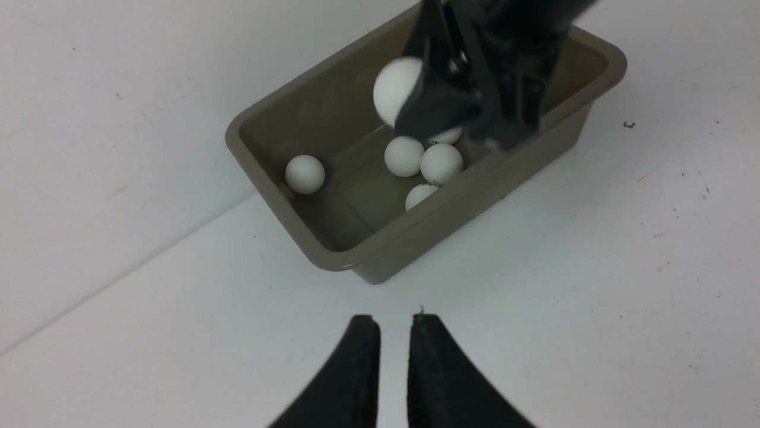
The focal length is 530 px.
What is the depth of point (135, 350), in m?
0.491
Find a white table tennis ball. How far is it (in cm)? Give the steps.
Position in the image: (304, 171)
Opposite edges: (290, 160), (319, 188)
Apparent size = sqrt((319 - 290)^2 + (188 - 160)^2) = 40 px
Actual size ≈ 3.9 cm
Depth = focal length * actual size / apparent size = 530 * 3.9 / 40 = 51.7 cm
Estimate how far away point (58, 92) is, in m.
0.419
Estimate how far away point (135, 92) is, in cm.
45.2
